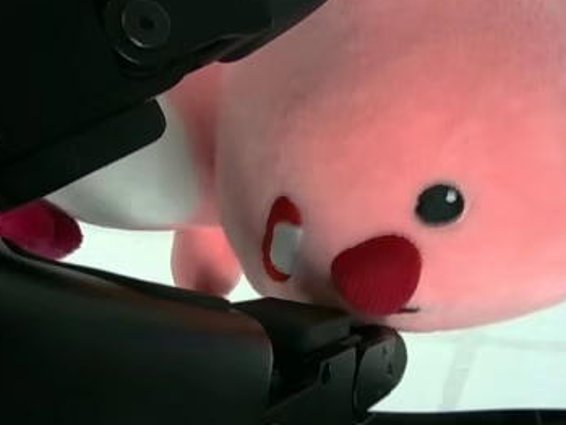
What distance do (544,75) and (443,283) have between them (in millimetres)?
49

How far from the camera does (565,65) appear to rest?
13.2 cm

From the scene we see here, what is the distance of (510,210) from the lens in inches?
5.51

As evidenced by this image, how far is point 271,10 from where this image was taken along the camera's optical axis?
97mm

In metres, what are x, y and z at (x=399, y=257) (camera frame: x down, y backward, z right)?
(0.009, -0.136, 0.025)

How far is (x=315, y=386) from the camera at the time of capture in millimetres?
112

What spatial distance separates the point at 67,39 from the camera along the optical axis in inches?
3.07

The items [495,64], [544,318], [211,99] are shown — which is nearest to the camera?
[495,64]

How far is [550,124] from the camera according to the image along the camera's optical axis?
13.3 centimetres

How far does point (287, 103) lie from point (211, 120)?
2.6 centimetres

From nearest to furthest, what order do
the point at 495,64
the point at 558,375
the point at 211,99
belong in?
1. the point at 495,64
2. the point at 211,99
3. the point at 558,375

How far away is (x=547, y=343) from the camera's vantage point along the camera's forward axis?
1.296ft

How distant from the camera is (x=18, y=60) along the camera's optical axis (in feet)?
0.245

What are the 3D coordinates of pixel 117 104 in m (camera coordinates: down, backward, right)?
(-0.014, -0.084, -0.022)

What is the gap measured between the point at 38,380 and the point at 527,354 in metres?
0.398

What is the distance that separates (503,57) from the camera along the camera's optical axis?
0.131m

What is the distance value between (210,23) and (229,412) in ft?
0.172

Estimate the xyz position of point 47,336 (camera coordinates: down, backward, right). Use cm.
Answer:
(1.2, -6.4, -2.3)

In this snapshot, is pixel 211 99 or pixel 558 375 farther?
pixel 558 375

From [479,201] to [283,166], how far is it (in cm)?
4.3

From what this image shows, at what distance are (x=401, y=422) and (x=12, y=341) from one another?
0.847 meters

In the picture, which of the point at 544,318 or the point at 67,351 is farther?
the point at 544,318

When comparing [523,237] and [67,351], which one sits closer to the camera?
[67,351]
